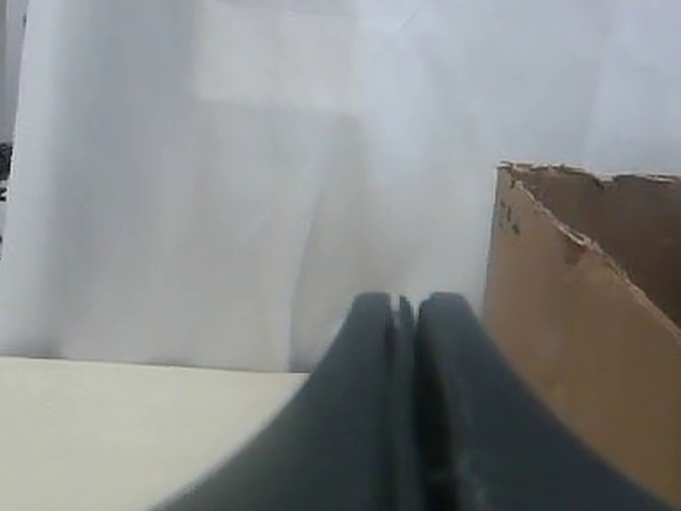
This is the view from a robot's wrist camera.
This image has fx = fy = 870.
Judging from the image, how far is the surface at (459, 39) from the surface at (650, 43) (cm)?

15.2 centimeters.

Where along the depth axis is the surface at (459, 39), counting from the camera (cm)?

65.1 centimeters.

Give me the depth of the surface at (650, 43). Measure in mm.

655 millimeters.

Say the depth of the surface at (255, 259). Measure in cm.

70.8 centimeters.

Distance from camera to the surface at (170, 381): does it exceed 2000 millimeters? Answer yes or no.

No.

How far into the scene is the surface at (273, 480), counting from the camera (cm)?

7.2 centimeters.

